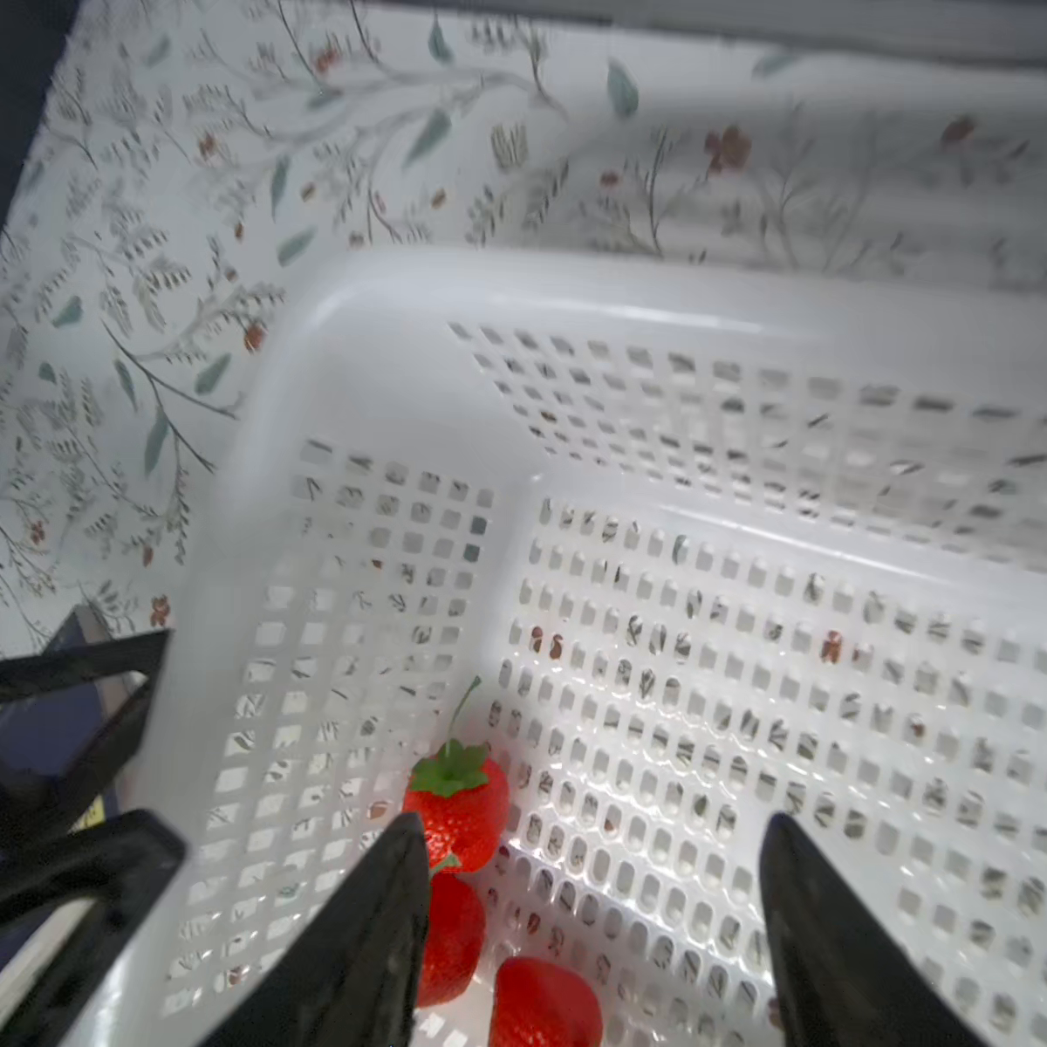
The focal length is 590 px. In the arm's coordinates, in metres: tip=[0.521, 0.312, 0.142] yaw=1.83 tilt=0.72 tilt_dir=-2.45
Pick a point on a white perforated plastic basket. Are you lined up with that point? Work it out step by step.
White perforated plastic basket: pixel (1000, 583)
Where the gripper would land if lowered straight down: (722, 730)
Offset right in the image ~ 0.087 m
Offset up in the image ~ 0.046 m
Image right, in the arm's axes = (cos(yaw), sin(yaw)) = (cos(1.83), sin(1.83)) = (-0.256, 0.967)
Image up, in the arm's axes = (-sin(yaw), cos(yaw)) = (-0.967, -0.256)
Move = offset right * image right + offset up * image up = 0.087 * (-0.256, 0.967) + 0.046 * (-0.967, -0.256) = (-0.067, 0.072) m
Target = tip + move = (0.521, 0.312) + (-0.067, 0.072) = (0.454, 0.384) m
Distance to move = sqrt((-0.067)**2 + 0.072**2) = 0.098 m
Lined up (within 0.02 m)? 0.098 >= 0.02, so no
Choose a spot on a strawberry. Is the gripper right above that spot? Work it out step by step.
Strawberry: pixel (546, 1012)
Where the gripper would land if lowered straight down: (722, 730)
Offset right in the image ~ -0.058 m
Offset up in the image ~ -0.085 m
Image right, in the arm's axes = (cos(yaw), sin(yaw)) = (cos(1.83), sin(1.83)) = (-0.256, 0.967)
Image up, in the arm's axes = (-sin(yaw), cos(yaw)) = (-0.967, -0.256)
Move = offset right * image right + offset up * image up = -0.058 * (-0.256, 0.967) + (-0.085) * (-0.967, -0.256) = (0.097, -0.034) m
Target = tip + move = (0.521, 0.312) + (0.097, -0.034) = (0.618, 0.278) m
Distance to move = sqrt(0.097**2 + (-0.034)**2) = 0.103 m
Lined up (within 0.02 m)? 0.103 >= 0.02, so no
